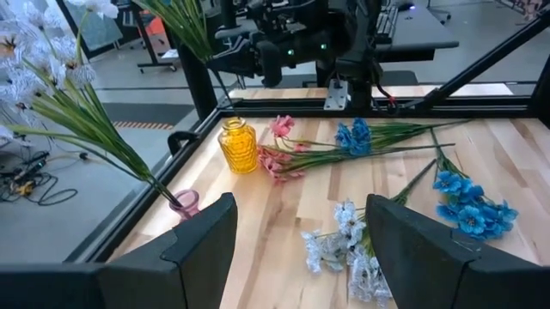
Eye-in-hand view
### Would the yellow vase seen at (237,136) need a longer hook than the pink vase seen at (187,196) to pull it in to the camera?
yes

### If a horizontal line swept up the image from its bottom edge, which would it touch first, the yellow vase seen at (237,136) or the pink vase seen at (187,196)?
the pink vase

